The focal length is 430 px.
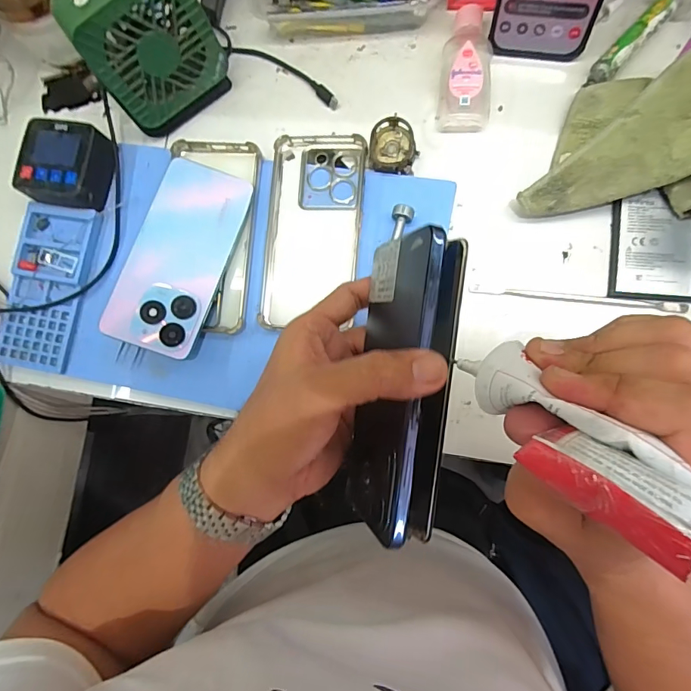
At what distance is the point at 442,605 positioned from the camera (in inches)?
11.77

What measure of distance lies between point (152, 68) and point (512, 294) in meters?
0.341

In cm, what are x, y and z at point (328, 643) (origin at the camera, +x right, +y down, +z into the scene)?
(-1.0, 17.9, 25.1)

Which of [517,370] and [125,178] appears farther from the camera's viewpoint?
[125,178]

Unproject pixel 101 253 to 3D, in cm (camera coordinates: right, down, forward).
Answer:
(-21.9, -8.1, 40.2)

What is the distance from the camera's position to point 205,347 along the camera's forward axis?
37.5 centimetres

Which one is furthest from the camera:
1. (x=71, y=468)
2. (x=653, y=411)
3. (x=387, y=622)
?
(x=71, y=468)

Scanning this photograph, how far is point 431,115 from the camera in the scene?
0.390 meters

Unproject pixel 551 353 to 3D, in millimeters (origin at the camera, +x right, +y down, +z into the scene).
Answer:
(88, 4, 182)

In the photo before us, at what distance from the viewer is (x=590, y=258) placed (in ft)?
1.142

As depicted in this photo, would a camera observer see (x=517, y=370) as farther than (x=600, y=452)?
Yes

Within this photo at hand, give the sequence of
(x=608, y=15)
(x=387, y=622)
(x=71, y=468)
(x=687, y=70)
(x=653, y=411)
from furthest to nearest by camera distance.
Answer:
1. (x=71, y=468)
2. (x=608, y=15)
3. (x=687, y=70)
4. (x=387, y=622)
5. (x=653, y=411)

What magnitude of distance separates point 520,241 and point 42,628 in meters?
0.458

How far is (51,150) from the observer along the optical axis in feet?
1.295

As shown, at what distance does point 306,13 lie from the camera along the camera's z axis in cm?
39.6

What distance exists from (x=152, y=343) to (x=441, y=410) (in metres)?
0.243

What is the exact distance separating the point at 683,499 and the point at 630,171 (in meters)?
0.284

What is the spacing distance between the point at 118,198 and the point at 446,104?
30.0 centimetres

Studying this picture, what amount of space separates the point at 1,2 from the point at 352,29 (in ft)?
0.987

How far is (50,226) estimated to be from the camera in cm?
41.3

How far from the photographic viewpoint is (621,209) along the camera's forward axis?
0.347 metres

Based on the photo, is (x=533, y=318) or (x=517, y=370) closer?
(x=517, y=370)

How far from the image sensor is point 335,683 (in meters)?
0.224
